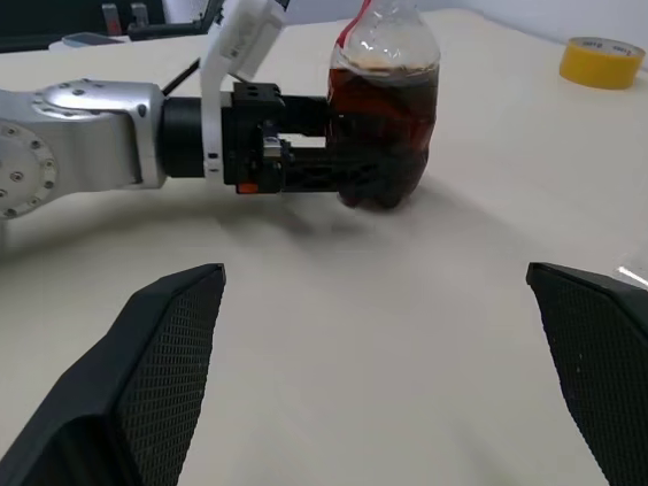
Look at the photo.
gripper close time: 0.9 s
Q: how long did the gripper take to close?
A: 0.9 s
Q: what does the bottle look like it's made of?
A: Clear plastic
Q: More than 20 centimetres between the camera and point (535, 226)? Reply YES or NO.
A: YES
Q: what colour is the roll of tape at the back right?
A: The roll of tape is yellow.
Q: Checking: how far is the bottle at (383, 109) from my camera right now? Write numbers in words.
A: twenty-six centimetres
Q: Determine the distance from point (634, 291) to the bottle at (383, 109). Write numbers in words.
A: twenty-one centimetres
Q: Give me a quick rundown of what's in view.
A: A robot arm coming in from the left has its black gripper at a clear bottle of dark liquid on a pale tabletop. A roll of tape sits at the far right. Two dark textured gripper fingers frame the bottom corners.
